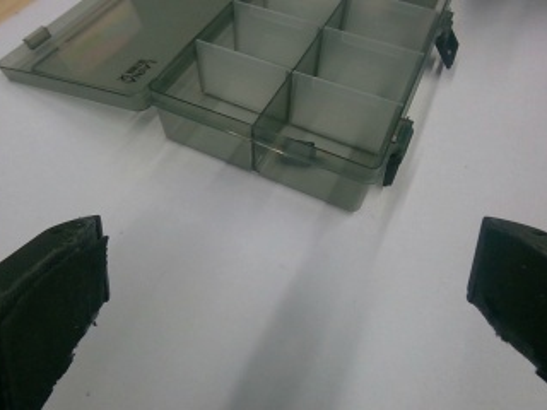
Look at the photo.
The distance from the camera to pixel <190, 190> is 215mm.
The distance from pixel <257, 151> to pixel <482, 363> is 147mm.
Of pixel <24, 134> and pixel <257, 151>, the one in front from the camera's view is pixel <257, 151>.
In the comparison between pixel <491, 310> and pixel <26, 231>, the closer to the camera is pixel <491, 310>.
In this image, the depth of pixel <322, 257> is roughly 196mm.
